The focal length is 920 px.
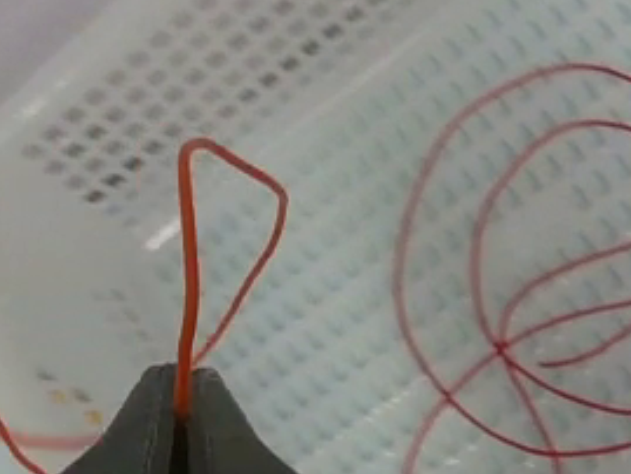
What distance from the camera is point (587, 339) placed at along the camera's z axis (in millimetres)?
359

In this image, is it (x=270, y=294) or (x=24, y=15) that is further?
(x=270, y=294)

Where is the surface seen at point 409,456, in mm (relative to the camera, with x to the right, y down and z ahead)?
(36, 86, 365)

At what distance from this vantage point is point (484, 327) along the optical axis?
0.37 metres

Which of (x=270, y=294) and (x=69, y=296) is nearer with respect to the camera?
(x=69, y=296)

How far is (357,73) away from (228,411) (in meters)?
0.29

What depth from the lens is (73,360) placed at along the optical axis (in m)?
0.36

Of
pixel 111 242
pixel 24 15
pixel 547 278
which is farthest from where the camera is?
pixel 111 242

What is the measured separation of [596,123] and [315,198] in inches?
4.42

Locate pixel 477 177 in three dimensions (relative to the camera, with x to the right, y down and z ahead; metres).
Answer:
(0.063, -0.023, 0.380)

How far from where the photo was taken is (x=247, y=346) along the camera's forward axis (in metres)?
0.39

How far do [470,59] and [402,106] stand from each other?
0.03 metres

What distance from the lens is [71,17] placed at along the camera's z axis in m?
0.36

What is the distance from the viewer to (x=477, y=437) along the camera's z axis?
0.36 m

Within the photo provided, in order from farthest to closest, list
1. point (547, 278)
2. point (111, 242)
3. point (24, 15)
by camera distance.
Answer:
1. point (111, 242)
2. point (547, 278)
3. point (24, 15)

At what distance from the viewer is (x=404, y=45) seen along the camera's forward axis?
39.6cm

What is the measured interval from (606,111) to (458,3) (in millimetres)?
75

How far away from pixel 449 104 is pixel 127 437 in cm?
30.3

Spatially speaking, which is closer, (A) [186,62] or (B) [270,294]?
(A) [186,62]

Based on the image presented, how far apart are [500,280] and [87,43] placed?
0.594 feet

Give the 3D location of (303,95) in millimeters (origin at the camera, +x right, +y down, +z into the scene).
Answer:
(-6, -60, 395)

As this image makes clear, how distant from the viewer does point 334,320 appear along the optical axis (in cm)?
38.2

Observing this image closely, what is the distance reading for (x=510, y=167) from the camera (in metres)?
0.38
